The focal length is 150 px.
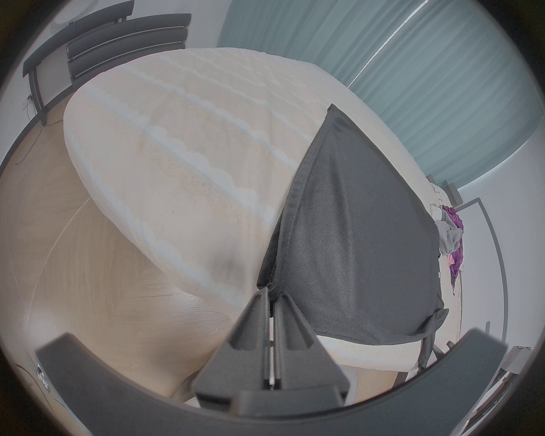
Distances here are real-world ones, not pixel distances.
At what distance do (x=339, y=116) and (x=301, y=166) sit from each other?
23.6 centimetres

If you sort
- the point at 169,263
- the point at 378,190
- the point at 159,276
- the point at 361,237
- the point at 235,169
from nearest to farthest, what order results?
the point at 169,263 < the point at 235,169 < the point at 361,237 < the point at 378,190 < the point at 159,276

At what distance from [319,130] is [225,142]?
16.9cm

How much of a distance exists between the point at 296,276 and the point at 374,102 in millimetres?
1695

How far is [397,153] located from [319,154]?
648 mm

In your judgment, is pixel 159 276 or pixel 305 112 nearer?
pixel 305 112

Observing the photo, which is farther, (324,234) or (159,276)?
(159,276)

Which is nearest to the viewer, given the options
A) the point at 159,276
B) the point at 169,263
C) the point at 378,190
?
the point at 169,263

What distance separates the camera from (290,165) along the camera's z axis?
16.6cm

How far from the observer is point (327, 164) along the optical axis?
0.617ft

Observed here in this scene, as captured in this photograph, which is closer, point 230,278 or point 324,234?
point 230,278

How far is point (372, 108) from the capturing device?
1015 millimetres

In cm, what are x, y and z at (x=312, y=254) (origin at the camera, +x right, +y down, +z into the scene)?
(3.7, 3.3, 13.0)

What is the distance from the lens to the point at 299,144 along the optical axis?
0.189 meters

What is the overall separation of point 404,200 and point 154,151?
0.463m

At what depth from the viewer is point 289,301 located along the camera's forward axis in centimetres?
7.8

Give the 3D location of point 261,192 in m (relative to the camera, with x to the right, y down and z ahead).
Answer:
(-0.010, -0.023, 0.136)

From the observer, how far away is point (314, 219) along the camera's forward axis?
0.146 metres

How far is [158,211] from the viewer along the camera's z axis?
98 millimetres

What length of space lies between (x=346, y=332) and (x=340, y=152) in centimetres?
25.1

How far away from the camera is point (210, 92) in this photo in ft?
0.535

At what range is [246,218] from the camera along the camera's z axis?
12.1 centimetres

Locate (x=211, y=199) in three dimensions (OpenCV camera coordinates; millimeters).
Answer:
(-49, -15, 114)
